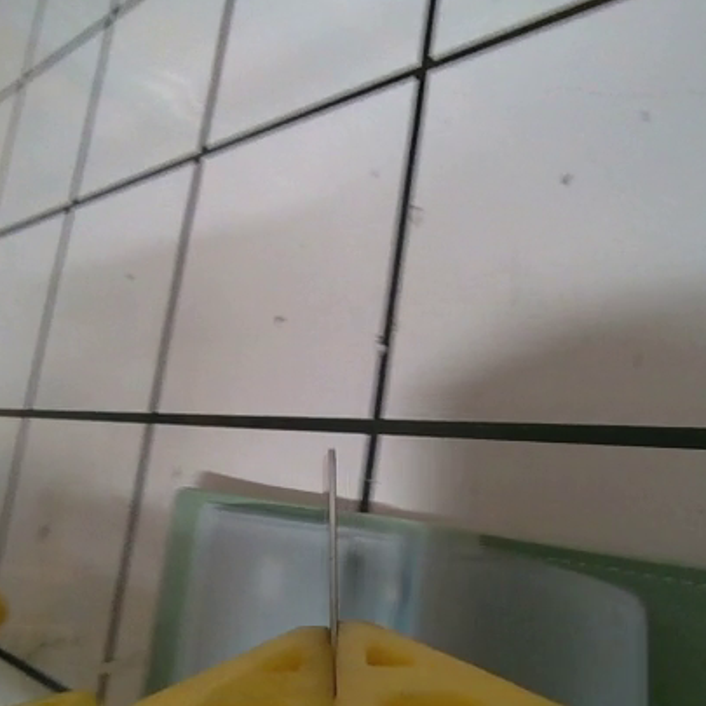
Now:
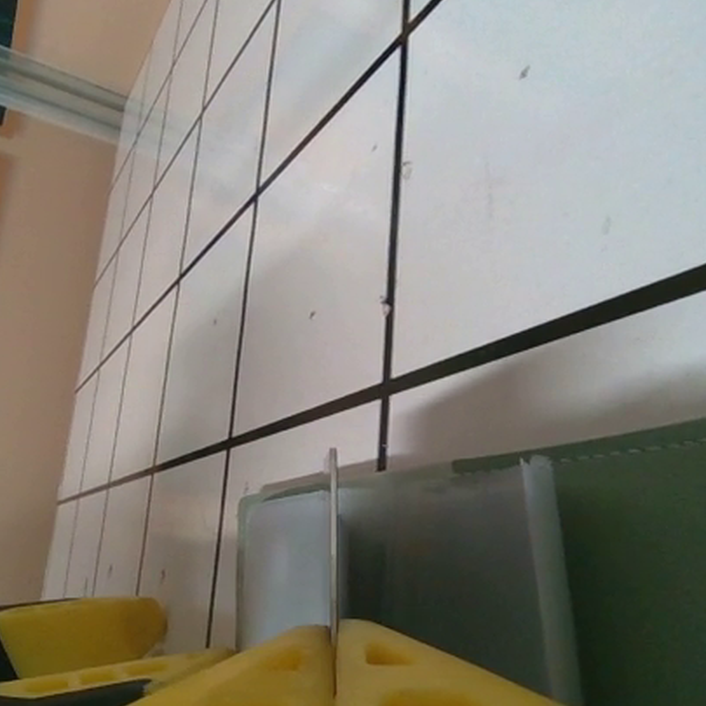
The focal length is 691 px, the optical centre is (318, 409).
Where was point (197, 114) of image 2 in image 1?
[105, 11]
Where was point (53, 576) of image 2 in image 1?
out of view
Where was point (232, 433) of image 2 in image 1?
[157, 408]
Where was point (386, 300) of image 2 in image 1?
[381, 339]
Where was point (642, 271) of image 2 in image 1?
[669, 414]
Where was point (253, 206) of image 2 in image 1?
[195, 166]
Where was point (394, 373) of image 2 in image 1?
[387, 415]
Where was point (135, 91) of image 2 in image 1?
out of view
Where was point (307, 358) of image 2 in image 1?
[271, 362]
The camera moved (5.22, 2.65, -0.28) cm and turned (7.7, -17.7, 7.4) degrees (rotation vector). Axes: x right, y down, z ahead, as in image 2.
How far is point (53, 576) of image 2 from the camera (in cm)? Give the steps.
Match in image 1: out of view, so can't triangulate
Depth ~ 55.4 cm
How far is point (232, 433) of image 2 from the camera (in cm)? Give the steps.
Match in image 1: (157, 408)
Lens distortion: small
Corrected for the turn = (157, 408) rotated by (-7.7, 17.7, -7.4) degrees = (380, 508)
Parallax in x = 380 - 232 = 148 px
Pixels from centre = 380 - 318 = 62 px
Depth = (focal length * move right - pixels from centre * move ahead) / parallax = (691 * 5.22 - 62 * (-0.28)) / 148 = (3607.02 - (-17.36)) / 148 = 3624.38 / 148 = 24.5 cm
